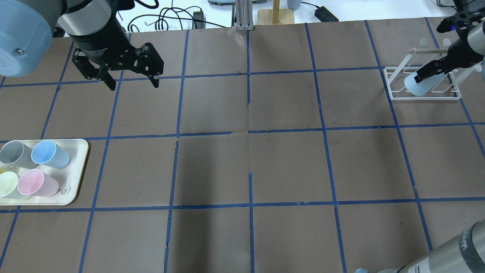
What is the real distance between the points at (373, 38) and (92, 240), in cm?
118.8
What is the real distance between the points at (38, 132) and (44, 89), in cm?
18.3
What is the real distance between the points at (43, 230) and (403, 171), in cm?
109.6
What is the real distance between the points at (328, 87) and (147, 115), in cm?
65.0
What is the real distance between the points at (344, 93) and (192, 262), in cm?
72.5
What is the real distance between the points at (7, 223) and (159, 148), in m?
0.50
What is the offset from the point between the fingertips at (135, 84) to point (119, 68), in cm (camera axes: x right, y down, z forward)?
-0.2, -1.6, -6.6
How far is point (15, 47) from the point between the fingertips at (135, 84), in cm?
31.2
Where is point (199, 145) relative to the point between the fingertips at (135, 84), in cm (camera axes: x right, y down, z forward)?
8.4, 13.9, 31.5
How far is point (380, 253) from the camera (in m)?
0.72
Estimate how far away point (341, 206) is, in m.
0.77
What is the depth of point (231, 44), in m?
1.04
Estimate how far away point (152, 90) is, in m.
0.98
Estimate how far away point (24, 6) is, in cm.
25.2
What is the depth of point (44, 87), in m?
1.01
